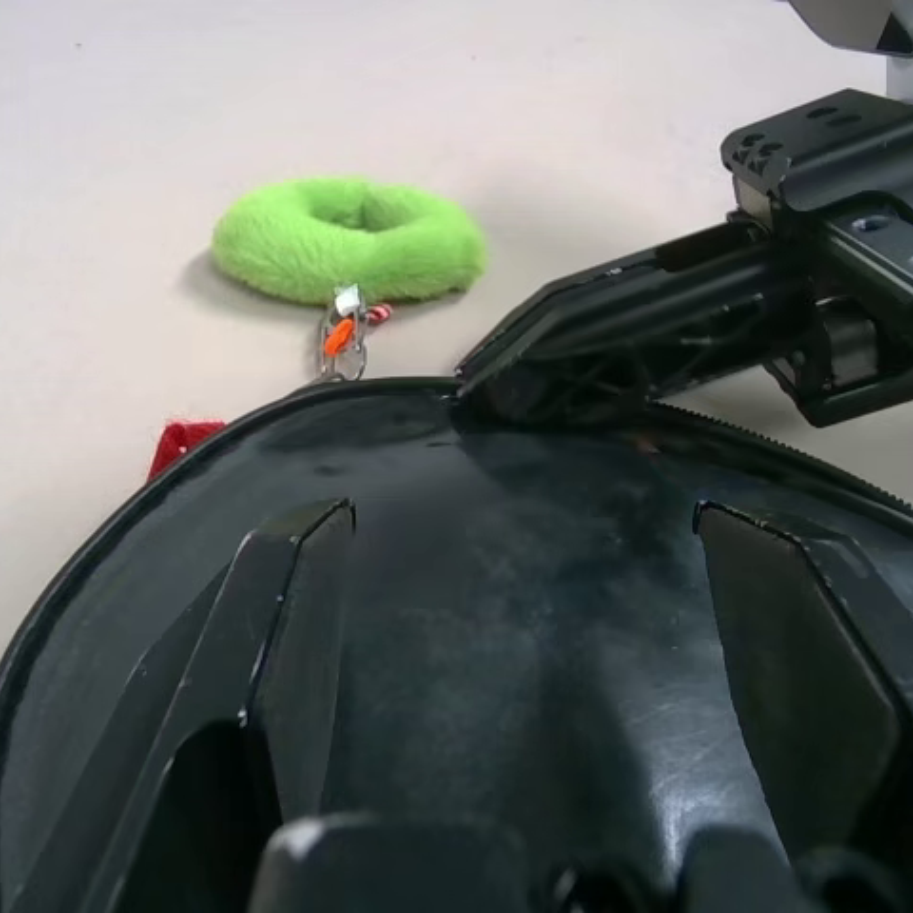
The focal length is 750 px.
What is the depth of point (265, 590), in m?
0.072
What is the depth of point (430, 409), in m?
0.176
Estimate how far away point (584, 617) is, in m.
0.141
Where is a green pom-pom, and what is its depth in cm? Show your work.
Location: (316, 236)
Edges: (213, 242), (482, 242)
Span in the image = 482 - 213 = 269 px
Real span ≈ 8.0 cm
Depth = focal length × real span / span in the image = 750 × 8.0 / 269 = 22.3 cm
